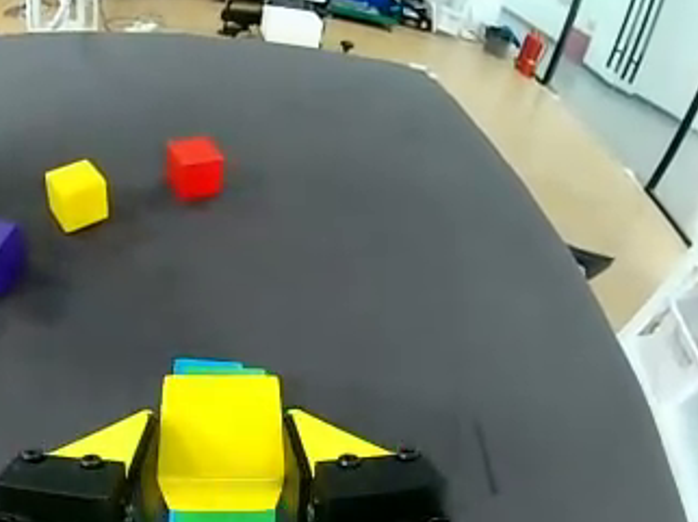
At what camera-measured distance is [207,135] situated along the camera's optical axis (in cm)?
35.6

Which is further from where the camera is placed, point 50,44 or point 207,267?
point 50,44

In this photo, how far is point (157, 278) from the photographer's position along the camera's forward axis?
0.794ft

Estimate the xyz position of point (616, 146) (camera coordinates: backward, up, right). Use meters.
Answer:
(-3.414, 0.938, 2.392)

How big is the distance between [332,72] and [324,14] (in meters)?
3.357

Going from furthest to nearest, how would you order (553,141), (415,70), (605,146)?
(605,146)
(553,141)
(415,70)

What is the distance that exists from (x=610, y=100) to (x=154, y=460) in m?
4.396

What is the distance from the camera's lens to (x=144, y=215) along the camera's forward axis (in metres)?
0.272

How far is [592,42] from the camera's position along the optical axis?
3.506 meters

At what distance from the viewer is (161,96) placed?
0.384 m

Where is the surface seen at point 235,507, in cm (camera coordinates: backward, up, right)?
(-11.6, -7.2, -2.9)

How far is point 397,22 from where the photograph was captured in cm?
388.1

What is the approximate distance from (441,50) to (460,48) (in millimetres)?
400

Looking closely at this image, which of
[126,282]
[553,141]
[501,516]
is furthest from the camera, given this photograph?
[553,141]

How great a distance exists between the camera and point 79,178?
0.236 m

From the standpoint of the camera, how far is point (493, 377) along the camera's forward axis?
0.269 meters

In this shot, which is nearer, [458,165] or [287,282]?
[287,282]

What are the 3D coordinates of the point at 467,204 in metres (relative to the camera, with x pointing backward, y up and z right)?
(-0.397, 0.048, 0.106)

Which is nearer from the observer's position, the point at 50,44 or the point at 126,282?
the point at 126,282

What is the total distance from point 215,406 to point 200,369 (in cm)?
7.9

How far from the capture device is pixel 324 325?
0.843 feet

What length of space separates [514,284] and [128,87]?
1.266 ft

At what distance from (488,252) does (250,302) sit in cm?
20.1
